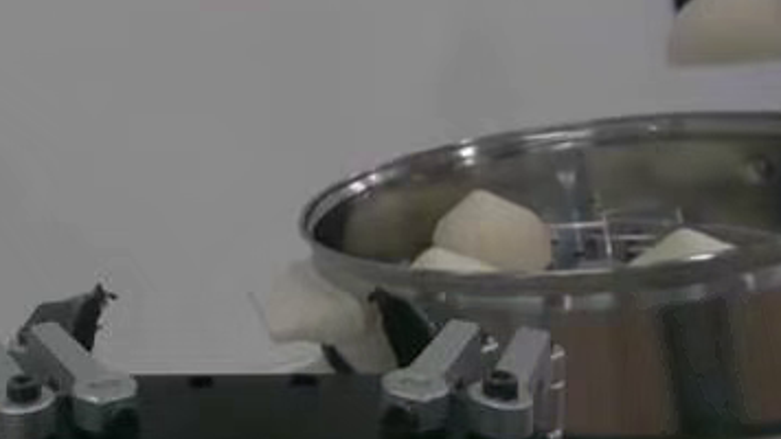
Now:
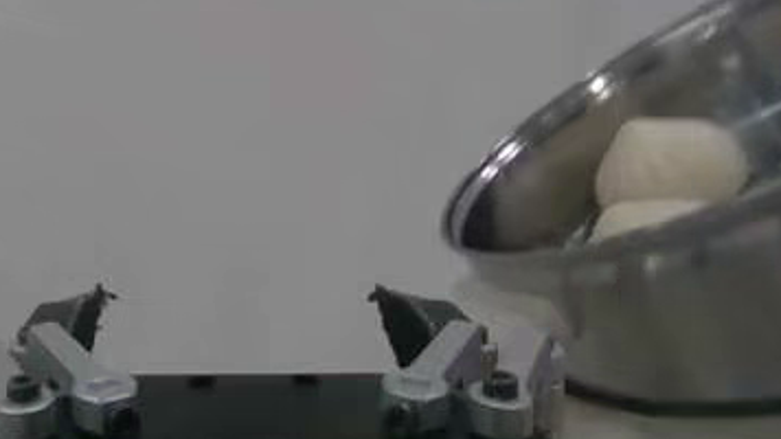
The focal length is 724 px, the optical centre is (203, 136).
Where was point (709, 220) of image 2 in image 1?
[492, 283]
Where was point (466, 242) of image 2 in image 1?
[318, 238]
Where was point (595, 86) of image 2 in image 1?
[464, 152]
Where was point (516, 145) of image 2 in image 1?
[390, 173]
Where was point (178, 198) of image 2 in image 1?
[86, 106]
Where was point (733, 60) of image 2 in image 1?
[570, 176]
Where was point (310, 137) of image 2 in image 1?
[222, 99]
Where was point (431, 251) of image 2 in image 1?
[283, 234]
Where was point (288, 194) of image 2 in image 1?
[183, 140]
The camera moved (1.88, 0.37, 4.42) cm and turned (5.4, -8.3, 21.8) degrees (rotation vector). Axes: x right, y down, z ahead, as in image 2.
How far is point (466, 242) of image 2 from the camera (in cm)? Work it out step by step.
Match in image 1: (318, 238)
Lens distortion: small
Corrected for the turn = (318, 238) rotated by (-5.4, 8.3, -21.8) degrees = (474, 239)
Disparity in x = 474 − 466 = 8 px, too small to triangulate
Depth by eye ≈ 34.5 cm
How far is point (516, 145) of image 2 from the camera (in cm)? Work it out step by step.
Match in image 1: (390, 173)
Lens distortion: small
Corrected for the turn = (390, 173) rotated by (-5.4, 8.3, -21.8) degrees = (519, 147)
Disparity in x = 519 − 516 = 3 px, too small to triangulate
Depth by eye ≈ 42.6 cm
